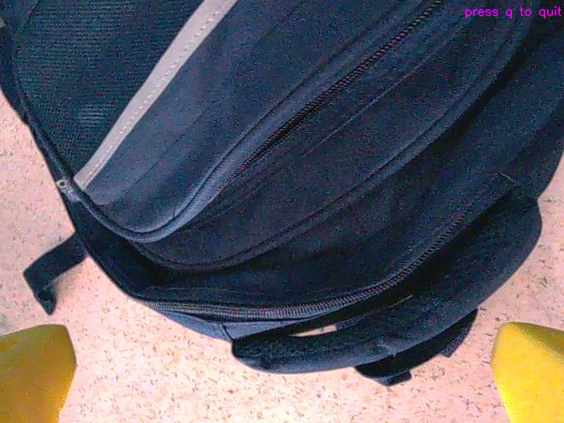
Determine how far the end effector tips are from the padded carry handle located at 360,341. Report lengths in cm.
10 cm.

